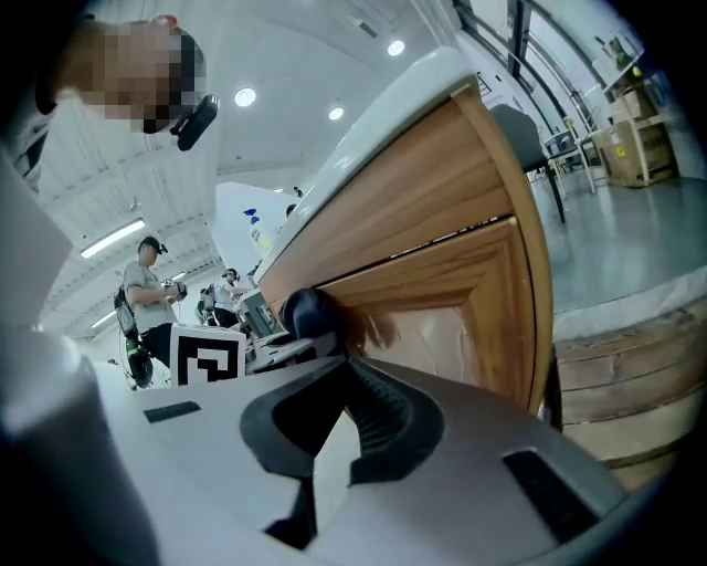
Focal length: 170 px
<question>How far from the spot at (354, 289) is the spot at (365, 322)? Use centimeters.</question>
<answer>around 5.2 centimeters</answer>
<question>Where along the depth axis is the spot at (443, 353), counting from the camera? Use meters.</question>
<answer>around 0.144 meters</answer>
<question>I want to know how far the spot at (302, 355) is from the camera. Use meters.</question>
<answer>around 0.176 meters</answer>
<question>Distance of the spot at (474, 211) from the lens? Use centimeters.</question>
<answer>around 7.8 centimeters</answer>
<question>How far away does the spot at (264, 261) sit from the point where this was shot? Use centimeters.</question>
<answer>around 33.8 centimeters</answer>
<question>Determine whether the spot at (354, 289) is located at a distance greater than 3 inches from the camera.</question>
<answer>yes</answer>
